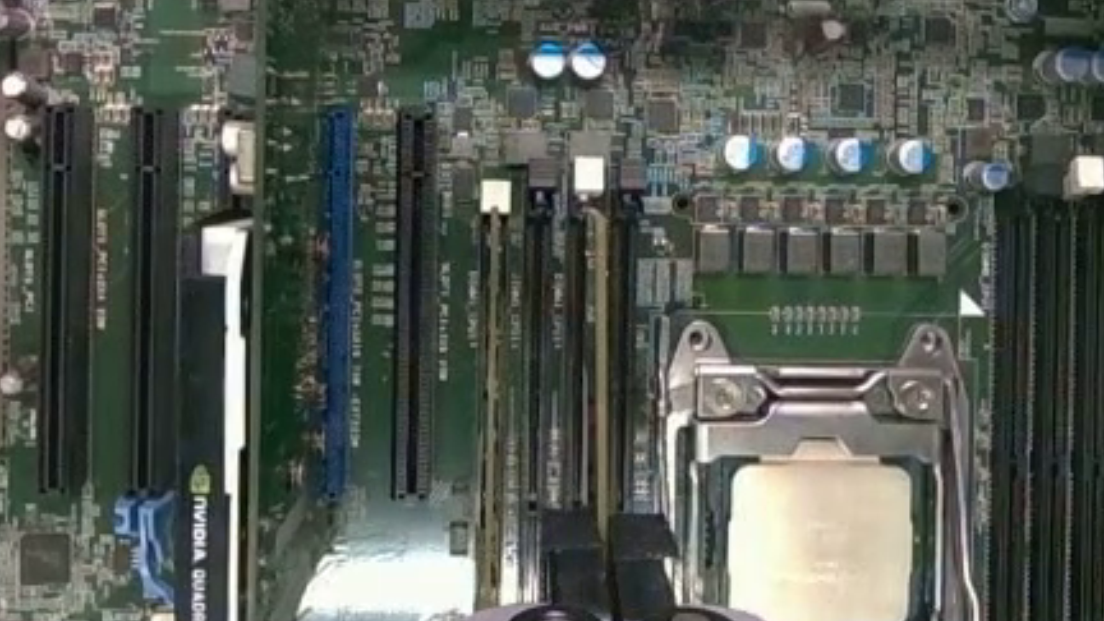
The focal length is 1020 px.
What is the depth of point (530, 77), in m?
0.24
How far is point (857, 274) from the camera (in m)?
0.24
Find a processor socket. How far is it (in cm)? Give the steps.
Location: (824, 537)
Endpoints: (668, 486), (969, 486)
Size in pixels = 969 - 668 = 301 px
Physical size: about 7.2 cm
Distance = focal length * physical size / size in pixels = 1020 * 7.2 / 301 = 24.4 cm
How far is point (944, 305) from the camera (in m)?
0.24
